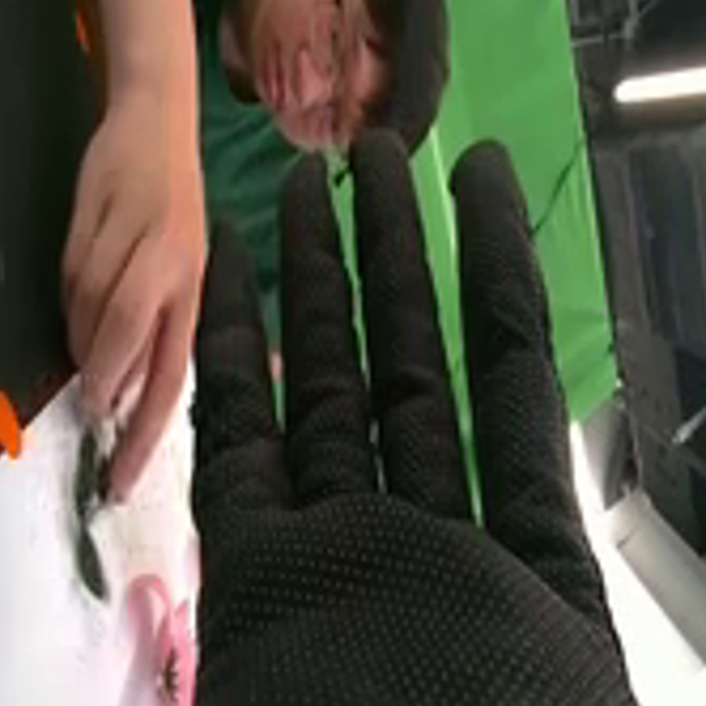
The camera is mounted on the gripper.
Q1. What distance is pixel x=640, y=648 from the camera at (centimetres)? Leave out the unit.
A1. 283.0

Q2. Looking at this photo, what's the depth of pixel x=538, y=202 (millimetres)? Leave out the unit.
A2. 1418

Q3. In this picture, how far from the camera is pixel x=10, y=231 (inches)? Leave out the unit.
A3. 9.3

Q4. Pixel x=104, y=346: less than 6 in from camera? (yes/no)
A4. no

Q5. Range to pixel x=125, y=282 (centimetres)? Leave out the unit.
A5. 24.6

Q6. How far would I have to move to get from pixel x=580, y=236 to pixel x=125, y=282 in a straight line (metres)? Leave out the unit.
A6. 1.460

